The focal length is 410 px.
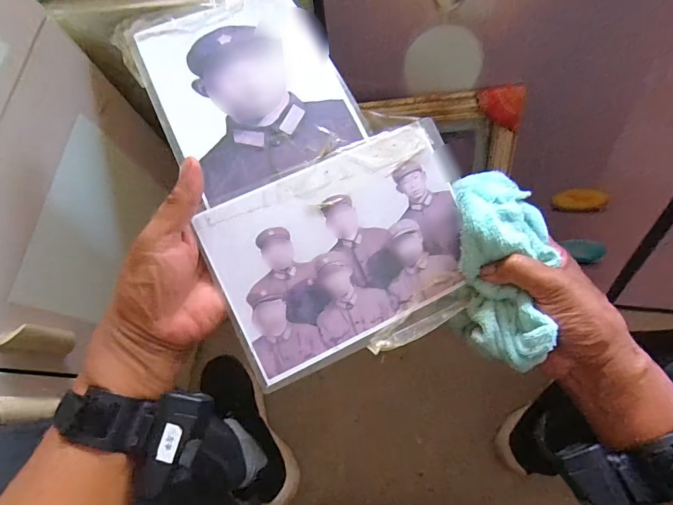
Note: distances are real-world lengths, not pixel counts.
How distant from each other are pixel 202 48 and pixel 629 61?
62.8cm

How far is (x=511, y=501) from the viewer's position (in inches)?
27.57

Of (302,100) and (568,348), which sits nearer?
(568,348)

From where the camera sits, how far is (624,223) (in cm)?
68.4

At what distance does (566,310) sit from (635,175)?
0.480 m

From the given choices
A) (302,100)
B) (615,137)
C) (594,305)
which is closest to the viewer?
(594,305)

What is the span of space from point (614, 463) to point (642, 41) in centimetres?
60.4

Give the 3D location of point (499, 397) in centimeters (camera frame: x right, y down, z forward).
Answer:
(30.1, 26.7, 76.2)

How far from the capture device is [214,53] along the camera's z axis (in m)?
0.375

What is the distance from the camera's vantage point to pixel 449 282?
1.168 ft

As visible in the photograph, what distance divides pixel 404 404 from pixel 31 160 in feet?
2.380

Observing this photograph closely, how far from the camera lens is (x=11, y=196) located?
43.8 centimetres

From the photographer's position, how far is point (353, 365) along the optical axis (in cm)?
87.2

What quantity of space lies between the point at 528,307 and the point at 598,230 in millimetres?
508

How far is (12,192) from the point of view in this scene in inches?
17.27

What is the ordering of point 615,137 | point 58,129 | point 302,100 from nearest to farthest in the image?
point 302,100, point 58,129, point 615,137

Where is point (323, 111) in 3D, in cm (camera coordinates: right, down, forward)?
(-1.1, -12.3, 36.1)

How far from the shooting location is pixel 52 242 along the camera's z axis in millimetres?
486

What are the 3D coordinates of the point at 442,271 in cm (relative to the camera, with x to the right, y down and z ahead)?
(9.1, 1.6, 35.4)

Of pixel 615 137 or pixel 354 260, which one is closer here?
pixel 354 260

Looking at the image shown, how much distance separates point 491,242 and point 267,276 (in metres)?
0.183

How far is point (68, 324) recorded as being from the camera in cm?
49.8

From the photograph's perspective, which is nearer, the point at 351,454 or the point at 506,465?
the point at 506,465
